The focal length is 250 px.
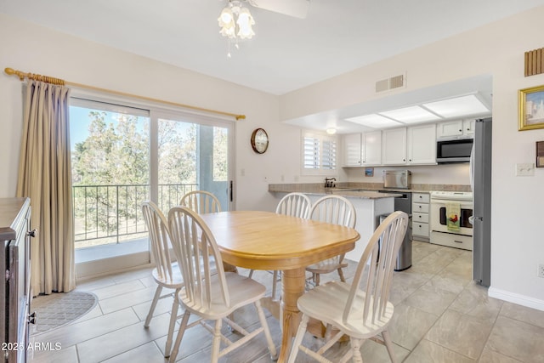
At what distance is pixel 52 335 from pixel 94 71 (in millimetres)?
2406

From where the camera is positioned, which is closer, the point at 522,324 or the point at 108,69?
the point at 522,324

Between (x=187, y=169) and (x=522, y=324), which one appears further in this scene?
(x=187, y=169)

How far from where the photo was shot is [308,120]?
13.5 feet

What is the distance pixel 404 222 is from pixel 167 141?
2.86m

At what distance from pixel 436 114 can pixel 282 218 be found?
3151 mm

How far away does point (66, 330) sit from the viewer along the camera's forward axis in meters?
1.76

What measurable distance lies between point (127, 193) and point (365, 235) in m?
2.96

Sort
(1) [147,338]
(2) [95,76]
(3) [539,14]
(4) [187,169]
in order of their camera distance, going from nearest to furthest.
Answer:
(1) [147,338] → (3) [539,14] → (2) [95,76] → (4) [187,169]

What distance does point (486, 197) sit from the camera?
8.27 ft

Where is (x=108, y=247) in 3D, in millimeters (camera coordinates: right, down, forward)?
(-1909, 773, 2877)

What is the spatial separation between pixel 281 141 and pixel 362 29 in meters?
2.26

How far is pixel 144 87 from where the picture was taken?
2902mm

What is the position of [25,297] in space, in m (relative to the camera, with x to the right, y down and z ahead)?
(-1.16, 0.54, 1.15)

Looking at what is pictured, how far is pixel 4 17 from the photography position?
2162 millimetres

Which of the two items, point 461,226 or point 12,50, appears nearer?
point 12,50

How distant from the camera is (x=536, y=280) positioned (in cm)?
207

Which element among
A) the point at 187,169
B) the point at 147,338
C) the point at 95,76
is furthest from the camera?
the point at 187,169

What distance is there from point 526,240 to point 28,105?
14.8 ft

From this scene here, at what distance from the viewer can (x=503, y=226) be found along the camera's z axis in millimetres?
2211

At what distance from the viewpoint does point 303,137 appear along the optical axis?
4.70 metres

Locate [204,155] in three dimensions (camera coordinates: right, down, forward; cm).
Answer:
(-95, -37, 346)

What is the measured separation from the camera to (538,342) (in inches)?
64.6
